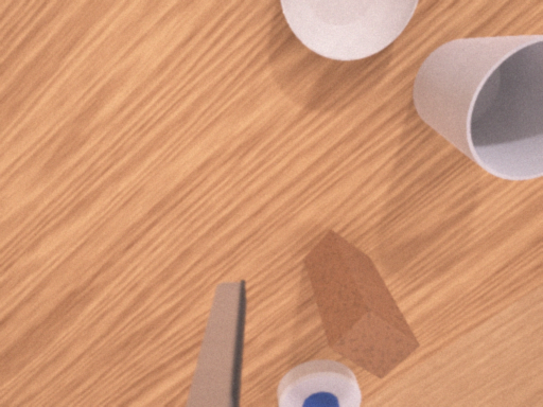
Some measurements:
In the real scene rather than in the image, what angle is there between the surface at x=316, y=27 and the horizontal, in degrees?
37
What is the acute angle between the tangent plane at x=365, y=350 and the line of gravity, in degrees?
90
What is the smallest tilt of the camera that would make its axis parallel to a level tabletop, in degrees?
65
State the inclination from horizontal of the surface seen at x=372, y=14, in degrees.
35
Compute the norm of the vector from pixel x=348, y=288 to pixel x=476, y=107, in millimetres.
184
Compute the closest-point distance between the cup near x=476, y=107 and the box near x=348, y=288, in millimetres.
115
